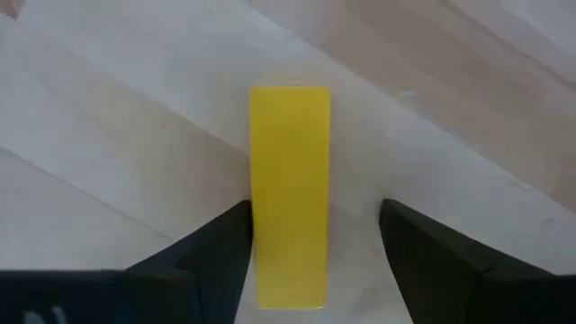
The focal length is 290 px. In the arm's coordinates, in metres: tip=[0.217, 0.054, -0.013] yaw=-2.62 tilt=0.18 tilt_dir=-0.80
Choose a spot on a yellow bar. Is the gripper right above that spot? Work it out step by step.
Yellow bar: pixel (290, 193)
Spot straight below the gripper: (318, 212)
Gap right in the image ≈ -0.009 m
Gap up in the image ≈ 0.012 m
Image right, in the arm's axes = (cos(yaw), sin(yaw)) = (cos(-2.62), sin(-2.62)) = (-0.867, -0.498)
Image up, in the arm's axes = (-sin(yaw), cos(yaw)) = (0.498, -0.867)
Move = gap right × image right + gap up × image up = -0.009 × (-0.867, -0.498) + 0.012 × (0.498, -0.867) = (0.014, -0.006) m
Target = tip + move = (0.217, 0.054) + (0.014, -0.006) = (0.231, 0.048) m
Distance to move = √(0.014² + (-0.006)²) = 0.015 m
Lined up (within 0.02 m)? 0.015 < 0.02, so yes
